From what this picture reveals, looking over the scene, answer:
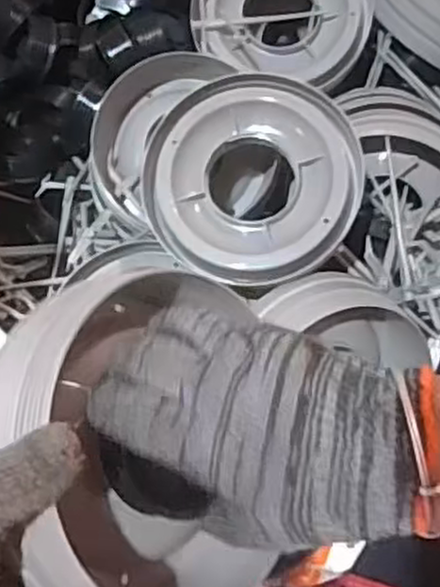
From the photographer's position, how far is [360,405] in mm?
301

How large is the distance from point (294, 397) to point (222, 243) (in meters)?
0.26

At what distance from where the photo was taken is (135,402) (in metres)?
0.30

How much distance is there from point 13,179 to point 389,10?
0.39m

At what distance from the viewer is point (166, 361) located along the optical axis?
30.3 cm

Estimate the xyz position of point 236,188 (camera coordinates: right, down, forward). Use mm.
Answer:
(13, -89, 629)

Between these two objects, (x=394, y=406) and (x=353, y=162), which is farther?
(x=353, y=162)

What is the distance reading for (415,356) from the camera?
1.900 ft

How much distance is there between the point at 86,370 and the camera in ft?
1.17

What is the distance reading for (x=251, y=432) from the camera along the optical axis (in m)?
0.29

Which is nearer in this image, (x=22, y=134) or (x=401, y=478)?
(x=401, y=478)

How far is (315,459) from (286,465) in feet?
0.04

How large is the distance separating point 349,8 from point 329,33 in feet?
0.09

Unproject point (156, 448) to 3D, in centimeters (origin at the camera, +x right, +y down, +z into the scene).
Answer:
(-2.5, 5.9, 29.6)

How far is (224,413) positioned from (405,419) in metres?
0.07

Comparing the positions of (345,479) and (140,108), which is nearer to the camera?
(345,479)

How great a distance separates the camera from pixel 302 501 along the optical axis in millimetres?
297

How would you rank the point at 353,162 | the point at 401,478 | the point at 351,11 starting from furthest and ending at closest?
the point at 351,11 > the point at 353,162 > the point at 401,478

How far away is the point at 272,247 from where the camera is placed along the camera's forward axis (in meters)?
0.53

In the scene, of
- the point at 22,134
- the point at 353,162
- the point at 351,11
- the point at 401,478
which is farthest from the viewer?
the point at 22,134

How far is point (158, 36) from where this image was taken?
0.63m

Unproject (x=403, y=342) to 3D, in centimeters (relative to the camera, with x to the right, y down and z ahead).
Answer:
(13.9, 3.6, 58.0)

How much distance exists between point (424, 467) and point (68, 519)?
6.32 inches
